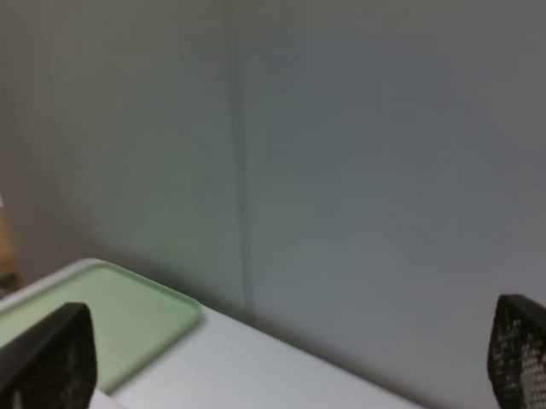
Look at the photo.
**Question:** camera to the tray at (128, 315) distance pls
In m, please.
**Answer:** Around 0.730 meters.

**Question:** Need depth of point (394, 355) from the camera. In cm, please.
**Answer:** It's about 57.5 centimeters away.

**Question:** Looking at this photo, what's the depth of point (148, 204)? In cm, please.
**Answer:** Close to 74.8 centimeters.

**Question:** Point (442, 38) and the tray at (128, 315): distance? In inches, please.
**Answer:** 21.5 inches or so.

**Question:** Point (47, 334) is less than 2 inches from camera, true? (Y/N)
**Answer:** N

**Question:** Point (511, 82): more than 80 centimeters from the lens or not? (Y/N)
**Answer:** N

